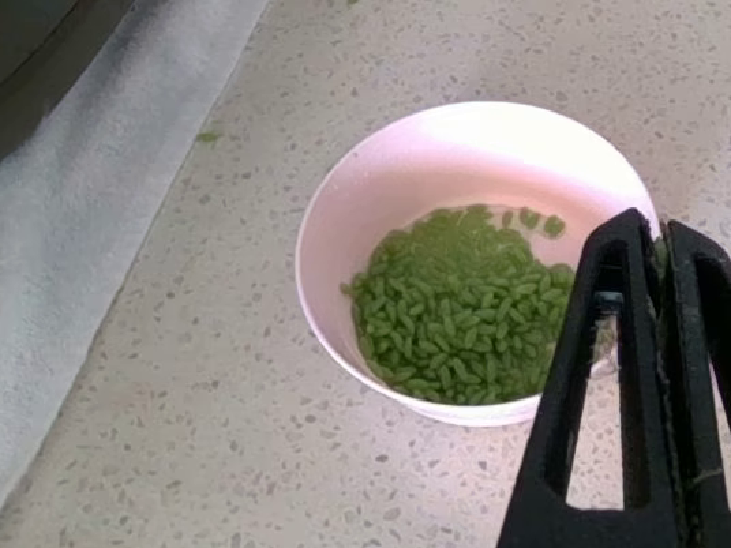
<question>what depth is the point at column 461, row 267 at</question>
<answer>317 mm</answer>
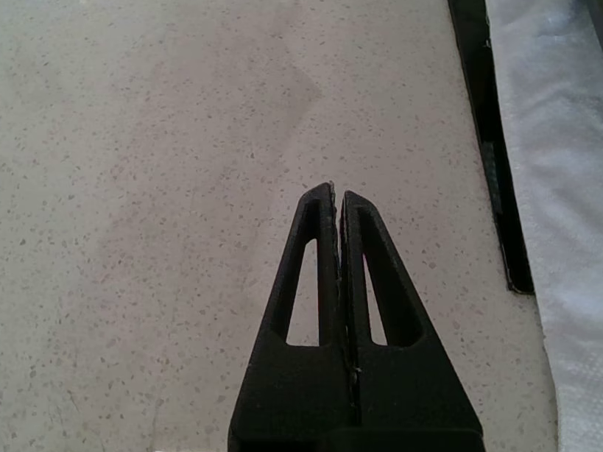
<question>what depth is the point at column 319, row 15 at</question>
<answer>479 mm</answer>
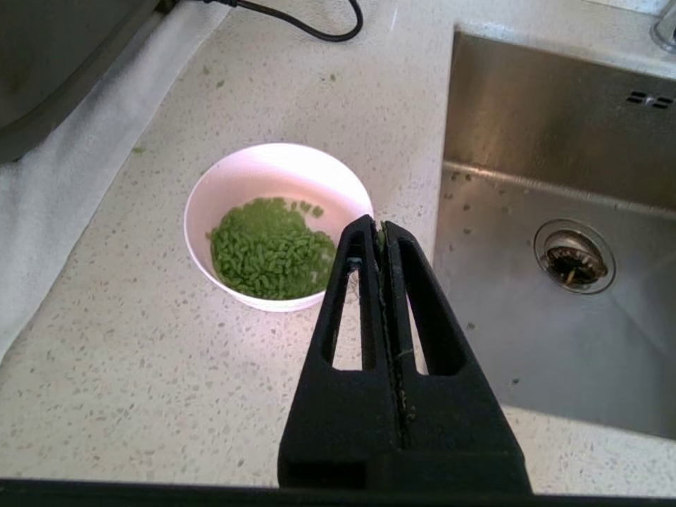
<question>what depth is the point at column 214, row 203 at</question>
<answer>298 mm</answer>
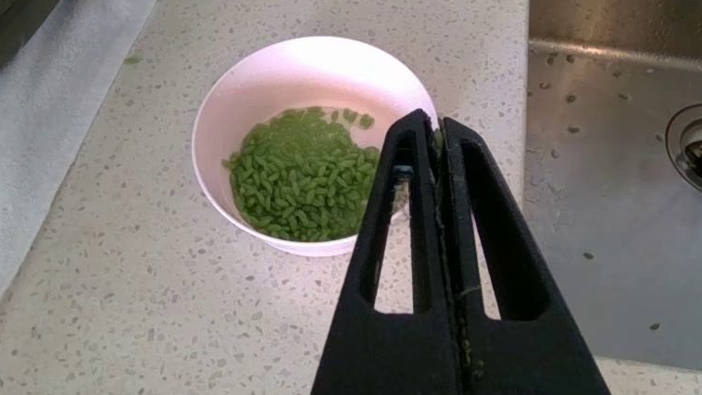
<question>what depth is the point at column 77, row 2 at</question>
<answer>365 mm</answer>
